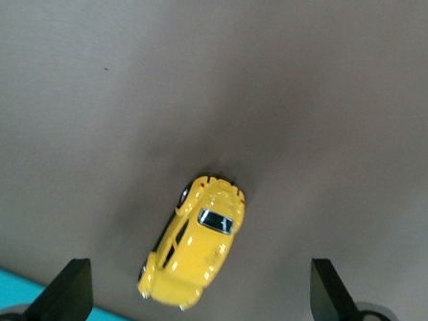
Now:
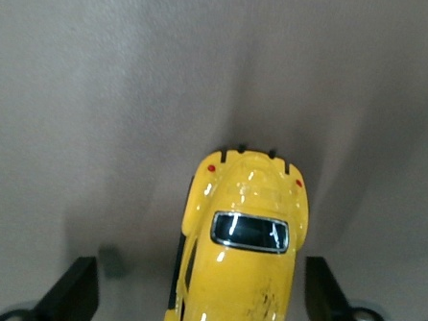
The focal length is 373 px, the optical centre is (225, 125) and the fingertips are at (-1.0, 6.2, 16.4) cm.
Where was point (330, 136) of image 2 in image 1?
[261, 179]
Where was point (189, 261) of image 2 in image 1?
[181, 229]
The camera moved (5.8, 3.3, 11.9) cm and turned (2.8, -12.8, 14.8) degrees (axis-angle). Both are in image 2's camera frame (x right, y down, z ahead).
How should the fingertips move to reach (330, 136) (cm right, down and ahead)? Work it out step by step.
In image 1: (261, 179)
Lens distortion: small
Without the rotation = (261, 179) rotated by (-2.8, 12.8, -14.8) degrees = (364, 178)
Parallax in y = 178 − 136 = 42 px
Pixels from centre = 178 − 125 = 53 px
Depth = (focal length × move down − pixels from centre × move ahead) / parallax = (373 × 3.3 − 53 × 11.9) / 42 = (1230.9 − 630.7) / 42 = 600.2 / 42 = 14.3 cm
Right of the camera = (x − centre x) × depth / focal length = (330 − 225) × 14.3 / 373 = 4.0 cm
Down from the camera = (y − centre y) × depth / focal length = (136 − 125) × 14.3 / 373 = 0.4 cm
Offset = (right, down, depth) − fingertips = (4.0, 0.4, 14.3) − (-1.0, 6.2, 16.4) = (5.0, -5.8, -2.1) cm
Would closing now pinch that exact spot? no
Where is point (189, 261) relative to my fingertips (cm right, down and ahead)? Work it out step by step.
In image 1: (181, 229)
Lens distortion: small
Without the rotation = (181, 229) rotated by (-2.8, 12.8, -14.8) degrees = (295, 247)
Parallax in x = 295 − 189 = 106 px
Pixels from centre = 295 − 225 = 70 px
Depth = (focal length × move right − pixels from centre × move ahead) / parallax = (373 × 5.8 − 70 × 11.9) / 106 = (2163.4 − 833) / 106 = 1330.4 / 106 = 12.6 cm
Right of the camera = (x − centre x) × depth / focal length = (189 − 225) × 12.6 / 373 = -1.2 cm
Down from the camera = (y − centre y) × depth / focal length = (261 − 125) × 12.6 / 373 = 4.6 cm
Offset = (right, down, depth) − fingertips = (-1.2, 4.6, 12.6) − (-1.0, 6.2, 16.4) = (-0.2, -1.6, -3.8) cm
Would closing now pinch that exact spot? no
